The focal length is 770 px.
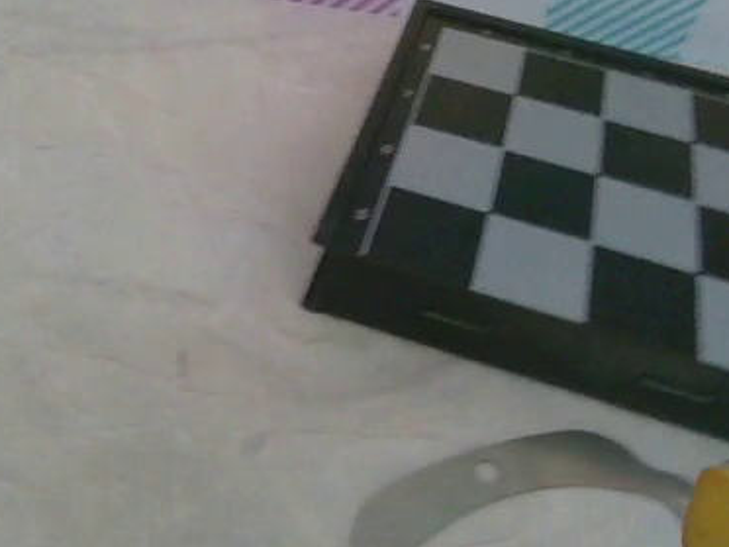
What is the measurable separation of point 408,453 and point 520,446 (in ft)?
0.135

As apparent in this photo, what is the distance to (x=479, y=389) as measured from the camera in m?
0.300

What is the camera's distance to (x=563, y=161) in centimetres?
32.9

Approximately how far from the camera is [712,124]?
360mm

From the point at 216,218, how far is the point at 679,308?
0.611ft

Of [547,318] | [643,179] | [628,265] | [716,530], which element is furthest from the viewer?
[643,179]

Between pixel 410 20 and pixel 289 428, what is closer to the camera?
pixel 289 428

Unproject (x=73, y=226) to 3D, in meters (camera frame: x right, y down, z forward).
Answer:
(-0.125, -0.020, 0.319)

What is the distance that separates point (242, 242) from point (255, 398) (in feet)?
0.249

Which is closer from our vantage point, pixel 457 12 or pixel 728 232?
pixel 728 232

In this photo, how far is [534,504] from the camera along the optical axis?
0.898 ft

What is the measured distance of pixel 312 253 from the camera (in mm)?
329

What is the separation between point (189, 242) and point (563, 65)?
198 mm

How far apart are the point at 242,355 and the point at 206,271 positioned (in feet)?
0.141

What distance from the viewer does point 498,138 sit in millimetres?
332

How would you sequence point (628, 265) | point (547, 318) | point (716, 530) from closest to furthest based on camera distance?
point (716, 530), point (547, 318), point (628, 265)

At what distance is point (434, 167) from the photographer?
1.032ft

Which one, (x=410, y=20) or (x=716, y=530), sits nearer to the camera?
(x=716, y=530)

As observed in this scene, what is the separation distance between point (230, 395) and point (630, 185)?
18.3cm

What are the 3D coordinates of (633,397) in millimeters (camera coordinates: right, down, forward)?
(98, 45, 295)

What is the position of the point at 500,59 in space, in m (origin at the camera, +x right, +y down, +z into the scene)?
(0.065, -0.103, 0.370)

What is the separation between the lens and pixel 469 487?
0.898 ft

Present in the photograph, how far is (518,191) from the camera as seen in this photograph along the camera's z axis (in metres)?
0.313
